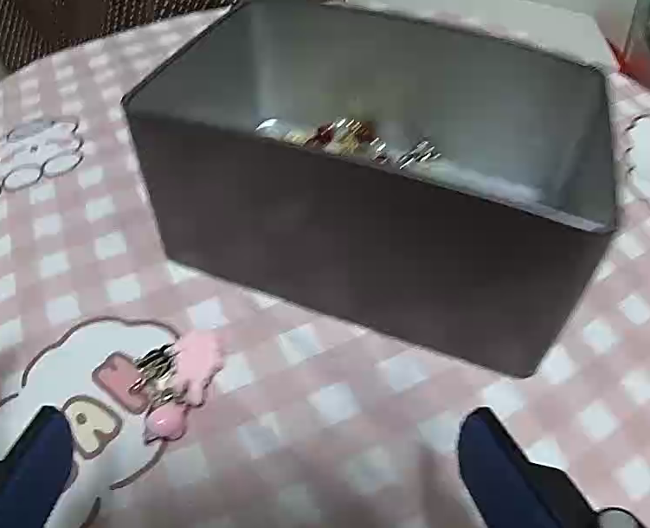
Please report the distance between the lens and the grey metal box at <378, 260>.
The camera is 149 mm from the grey metal box at <378, 260>.
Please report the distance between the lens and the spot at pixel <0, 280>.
The camera is 186 mm from the spot at pixel <0, 280>.
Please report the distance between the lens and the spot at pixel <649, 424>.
The camera is 150 mm from the spot at pixel <649, 424>.
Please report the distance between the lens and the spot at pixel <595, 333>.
The camera is 174 mm from the spot at pixel <595, 333>.
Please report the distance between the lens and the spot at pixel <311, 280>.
The camera is 167 mm from the spot at pixel <311, 280>.
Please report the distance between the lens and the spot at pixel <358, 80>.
The camera is 214 mm from the spot at pixel <358, 80>.
